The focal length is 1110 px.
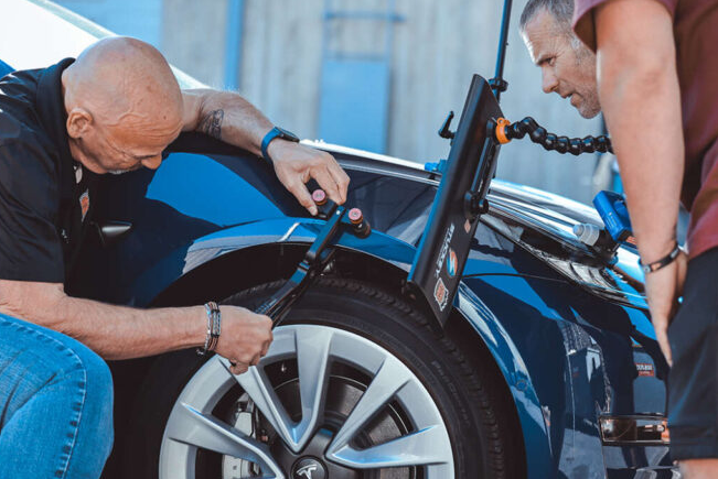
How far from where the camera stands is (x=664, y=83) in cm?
155

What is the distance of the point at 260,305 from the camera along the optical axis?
2.32 m

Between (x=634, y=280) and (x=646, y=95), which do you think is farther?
(x=634, y=280)

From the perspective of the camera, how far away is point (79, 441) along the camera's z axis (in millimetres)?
1946

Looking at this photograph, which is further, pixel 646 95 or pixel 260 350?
pixel 260 350

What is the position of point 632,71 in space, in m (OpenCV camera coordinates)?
(0.38, -0.24, 1.55)

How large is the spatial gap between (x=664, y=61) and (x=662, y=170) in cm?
15

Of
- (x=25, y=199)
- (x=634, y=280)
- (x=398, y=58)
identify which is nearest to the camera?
(x=25, y=199)

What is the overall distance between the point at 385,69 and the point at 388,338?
25.4 feet

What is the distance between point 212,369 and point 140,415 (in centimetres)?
19

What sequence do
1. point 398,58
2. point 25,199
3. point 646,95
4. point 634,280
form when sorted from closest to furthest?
point 646,95, point 25,199, point 634,280, point 398,58

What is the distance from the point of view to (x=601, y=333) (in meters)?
2.27

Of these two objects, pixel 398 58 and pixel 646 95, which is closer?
pixel 646 95

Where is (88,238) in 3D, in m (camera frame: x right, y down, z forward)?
(-0.58, 0.00, 2.40)

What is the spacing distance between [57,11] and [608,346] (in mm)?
1882

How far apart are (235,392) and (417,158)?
302 inches

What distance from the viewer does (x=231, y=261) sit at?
7.91 feet

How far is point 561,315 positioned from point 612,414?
23cm

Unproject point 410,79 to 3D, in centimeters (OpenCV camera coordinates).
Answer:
(46, -142, 984)

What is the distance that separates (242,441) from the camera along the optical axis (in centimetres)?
231

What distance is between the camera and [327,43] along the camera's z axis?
9.91 meters

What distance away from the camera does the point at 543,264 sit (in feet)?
7.63

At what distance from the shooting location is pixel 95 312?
212 cm
